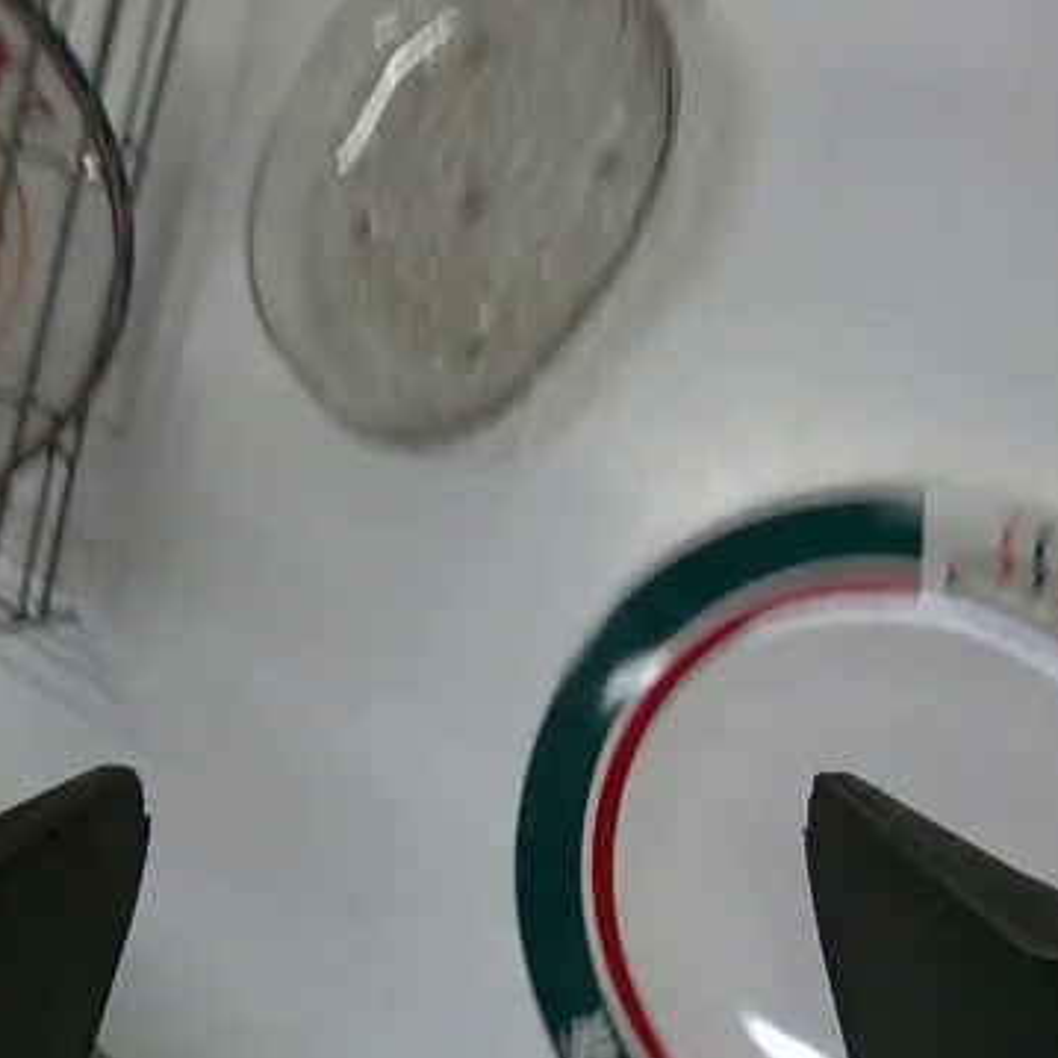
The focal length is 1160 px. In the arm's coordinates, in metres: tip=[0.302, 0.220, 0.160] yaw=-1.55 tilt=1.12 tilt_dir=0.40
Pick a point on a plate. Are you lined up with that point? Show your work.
Plate: at (944, 643)
Spot straight below the gripper: (872, 795)
Gap right in the picture ≈ 0.019 m
Gap up in the picture ≈ 0.033 m
Picture right, in the arm's axes = (cos(yaw), sin(yaw)) = (cos(-1.55), sin(-1.55)) = (0.021, -1.000)
Picture up, in the arm's axes = (-sin(yaw), cos(yaw)) = (1.000, 0.021)
Move = gap right * picture right + gap up * picture up = 0.019 * (0.021, -1.000) + 0.033 * (1.000, 0.021) = (0.033, -0.018) m
New position = tip + move = (0.302, 0.220) + (0.033, -0.018) = (0.335, 0.202) m
Length of the move = sqrt(0.033^2 + (-0.018)^2) = 0.038 m
Lined up (within 0.02 m)? 0.038 >= 0.02, so no
